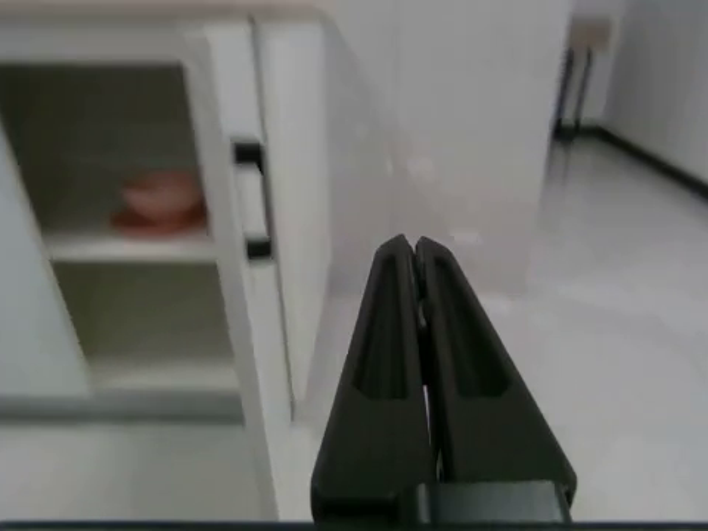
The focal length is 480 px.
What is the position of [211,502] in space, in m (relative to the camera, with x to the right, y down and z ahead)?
(-0.251, 0.420, 0.859)

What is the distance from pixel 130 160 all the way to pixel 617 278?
1.442 meters

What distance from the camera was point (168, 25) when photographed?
642 mm

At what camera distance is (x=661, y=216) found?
1.838 meters

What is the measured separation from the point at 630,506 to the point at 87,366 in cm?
105.5

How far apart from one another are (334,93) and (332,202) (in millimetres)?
309

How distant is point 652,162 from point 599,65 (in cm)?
79.7

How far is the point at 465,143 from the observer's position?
1.305 m

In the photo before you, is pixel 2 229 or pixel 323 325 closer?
pixel 2 229

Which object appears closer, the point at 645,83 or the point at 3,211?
the point at 3,211

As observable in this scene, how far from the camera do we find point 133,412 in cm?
104.1

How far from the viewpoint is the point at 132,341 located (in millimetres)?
1054

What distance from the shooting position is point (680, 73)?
7.089ft

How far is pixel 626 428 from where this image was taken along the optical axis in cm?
98.6

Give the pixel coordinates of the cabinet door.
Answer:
(280, 221)

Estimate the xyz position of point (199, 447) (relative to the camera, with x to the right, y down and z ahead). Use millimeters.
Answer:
(-301, 359, 957)

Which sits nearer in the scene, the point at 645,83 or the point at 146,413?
the point at 146,413

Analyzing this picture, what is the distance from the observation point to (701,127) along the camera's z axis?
2050 millimetres
